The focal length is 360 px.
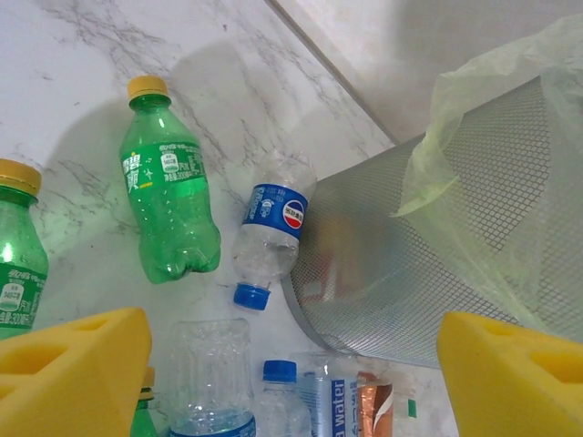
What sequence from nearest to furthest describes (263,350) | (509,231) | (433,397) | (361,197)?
(509,231) → (361,197) → (263,350) → (433,397)

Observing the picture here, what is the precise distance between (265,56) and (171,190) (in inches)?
10.37

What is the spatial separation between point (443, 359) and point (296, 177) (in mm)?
264

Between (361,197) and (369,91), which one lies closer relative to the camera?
(361,197)

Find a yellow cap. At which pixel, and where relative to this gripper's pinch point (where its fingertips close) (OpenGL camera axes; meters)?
(148, 86), offset (-0.112, 0.131, -0.181)

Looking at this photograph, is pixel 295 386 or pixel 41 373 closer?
pixel 41 373

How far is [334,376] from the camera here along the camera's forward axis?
328mm

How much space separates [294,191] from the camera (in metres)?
0.338

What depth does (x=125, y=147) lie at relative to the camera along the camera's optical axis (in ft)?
0.864

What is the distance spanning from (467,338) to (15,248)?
22.0 centimetres

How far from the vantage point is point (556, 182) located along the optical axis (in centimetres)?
17.3

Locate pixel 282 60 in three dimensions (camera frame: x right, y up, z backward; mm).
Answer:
(-10, 203, -460)

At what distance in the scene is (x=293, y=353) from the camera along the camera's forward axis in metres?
0.368

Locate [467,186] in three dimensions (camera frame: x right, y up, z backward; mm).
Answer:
(113, 20, -226)

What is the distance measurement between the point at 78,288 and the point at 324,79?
0.415 metres

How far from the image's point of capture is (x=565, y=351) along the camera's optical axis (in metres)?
0.070

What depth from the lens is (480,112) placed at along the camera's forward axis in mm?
236

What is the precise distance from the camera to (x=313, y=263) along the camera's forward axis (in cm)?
34.0

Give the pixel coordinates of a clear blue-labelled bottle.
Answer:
[271, 228]
